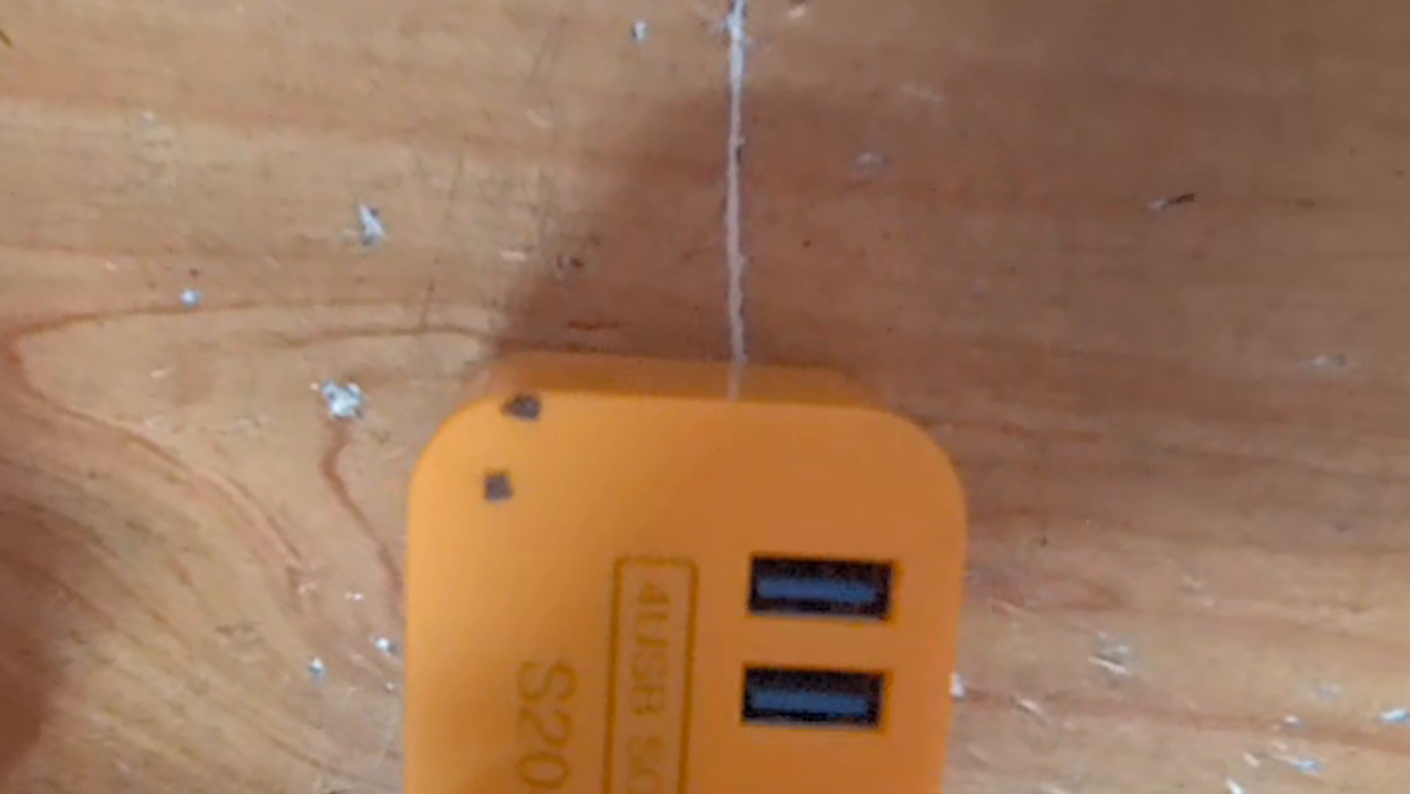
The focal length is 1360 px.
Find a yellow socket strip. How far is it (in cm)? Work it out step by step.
Position in the image: (536, 562)
Edge pixels: (407, 652), (954, 677)
Size in the image = √((954 - 407)² + (677 - 652)²) = 548 px
Real size ≈ 4.5 cm
Distance = focal length × real size / size in the image = 1360 × 4.5 / 548 = 11.2 cm
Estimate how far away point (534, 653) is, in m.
0.112
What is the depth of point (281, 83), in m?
0.151
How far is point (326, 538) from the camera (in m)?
0.160
